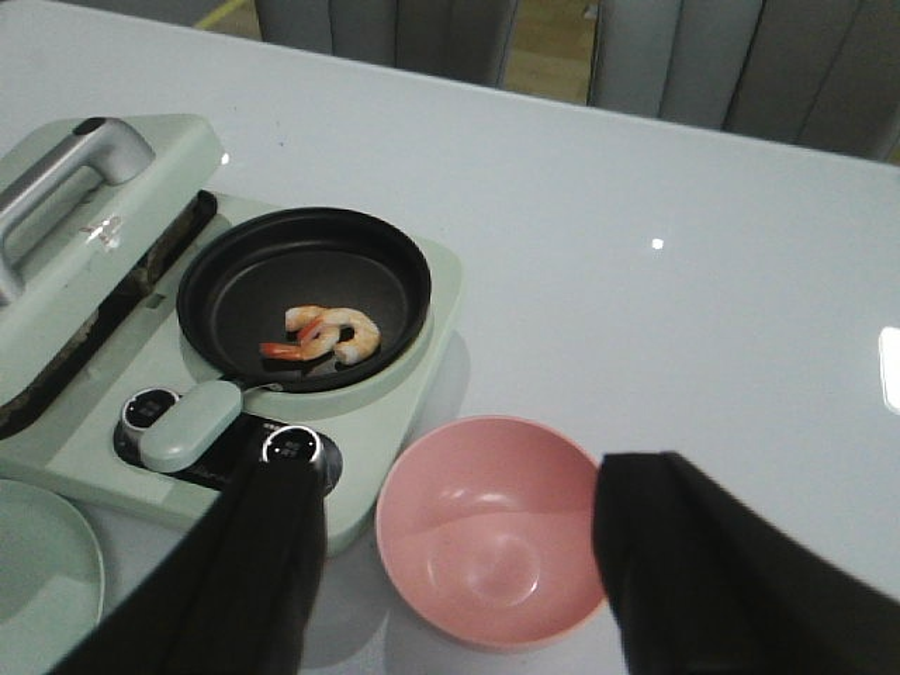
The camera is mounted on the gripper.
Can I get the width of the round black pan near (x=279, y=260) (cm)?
16.3 centimeters.
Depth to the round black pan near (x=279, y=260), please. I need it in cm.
51.1 centimeters.
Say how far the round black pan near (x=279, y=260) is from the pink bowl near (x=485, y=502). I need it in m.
0.233 meters.
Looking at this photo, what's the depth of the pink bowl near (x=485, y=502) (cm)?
41.5 centimeters.
